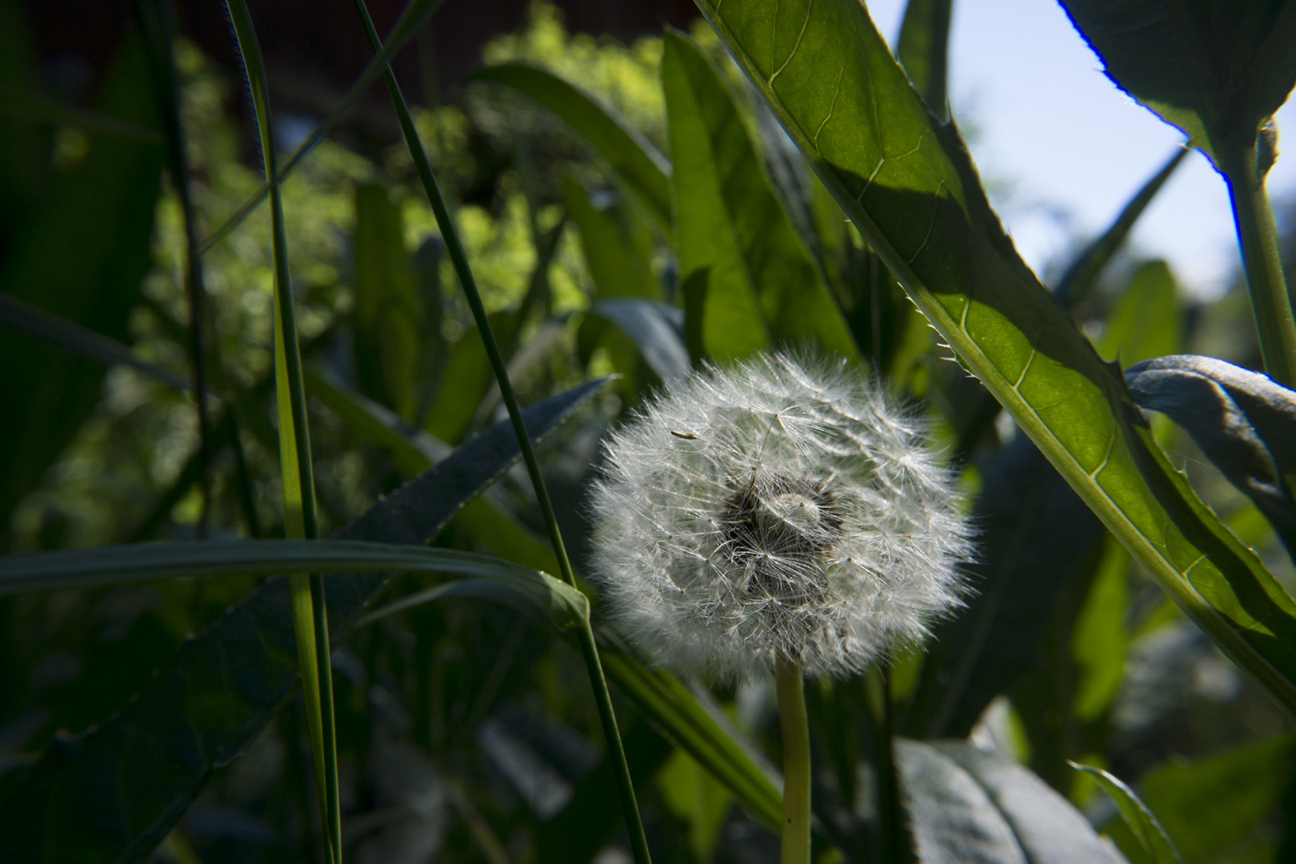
Relative to the spot at (871,88), the green leaf at (736,224) is further back by 46 millimeters.
The dandelion seed has a depth from the camera of 99 millimeters.
In camera coordinates, the spot at (622,564) has a depth of 104 millimeters.
From the lens, the spot at (627,559) is about 105 millimeters away.
The spot at (13,450) is at a depth of 176 millimeters.
